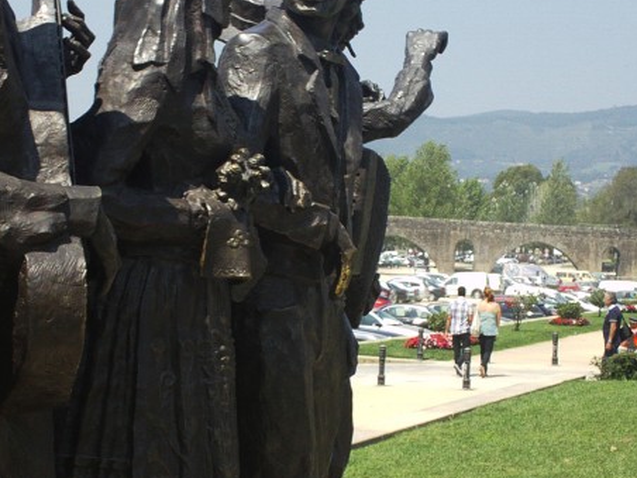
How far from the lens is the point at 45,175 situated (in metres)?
4.22

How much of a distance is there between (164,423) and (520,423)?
11.8m

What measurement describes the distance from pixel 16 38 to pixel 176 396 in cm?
115

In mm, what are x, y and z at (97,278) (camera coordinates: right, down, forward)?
(-611, 109, 4405)

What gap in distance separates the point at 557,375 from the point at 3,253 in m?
20.4

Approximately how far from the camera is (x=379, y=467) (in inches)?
503

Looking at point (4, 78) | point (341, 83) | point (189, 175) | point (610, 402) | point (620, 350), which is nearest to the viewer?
point (4, 78)

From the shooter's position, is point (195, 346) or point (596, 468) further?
point (596, 468)

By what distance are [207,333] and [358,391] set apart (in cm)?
1600

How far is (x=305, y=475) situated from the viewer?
210 inches

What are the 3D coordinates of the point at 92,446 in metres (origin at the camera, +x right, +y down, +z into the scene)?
(-0.66, 0.61, 4.66)

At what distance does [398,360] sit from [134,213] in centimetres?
2334

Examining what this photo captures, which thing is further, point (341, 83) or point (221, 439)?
point (341, 83)

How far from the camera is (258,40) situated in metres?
5.46

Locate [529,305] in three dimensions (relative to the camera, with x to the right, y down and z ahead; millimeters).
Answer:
(6323, 1994, 48206)

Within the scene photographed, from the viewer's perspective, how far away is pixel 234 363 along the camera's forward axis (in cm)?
507

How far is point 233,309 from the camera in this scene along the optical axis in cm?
527

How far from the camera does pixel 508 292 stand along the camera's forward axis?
184 feet

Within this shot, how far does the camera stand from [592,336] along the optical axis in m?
34.9

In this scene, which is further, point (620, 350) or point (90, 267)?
point (620, 350)

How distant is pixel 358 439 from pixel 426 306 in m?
30.2

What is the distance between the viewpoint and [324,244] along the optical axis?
5.41 m

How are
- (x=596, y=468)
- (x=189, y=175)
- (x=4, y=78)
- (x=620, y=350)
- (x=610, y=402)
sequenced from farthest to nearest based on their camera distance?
1. (x=620, y=350)
2. (x=610, y=402)
3. (x=596, y=468)
4. (x=189, y=175)
5. (x=4, y=78)
